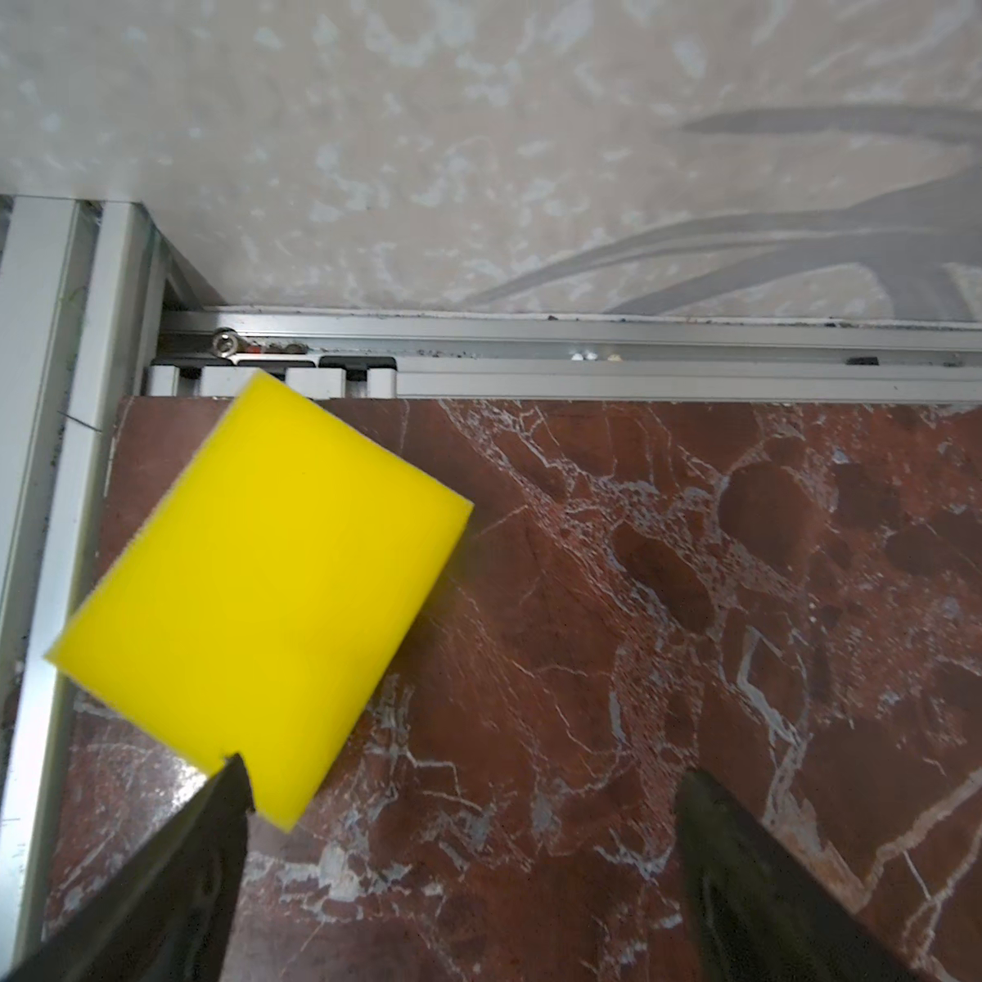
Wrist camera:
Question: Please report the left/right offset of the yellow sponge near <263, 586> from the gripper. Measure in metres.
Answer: 0.047 m to the left

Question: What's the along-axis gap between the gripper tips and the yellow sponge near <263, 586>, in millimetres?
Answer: ~51 mm

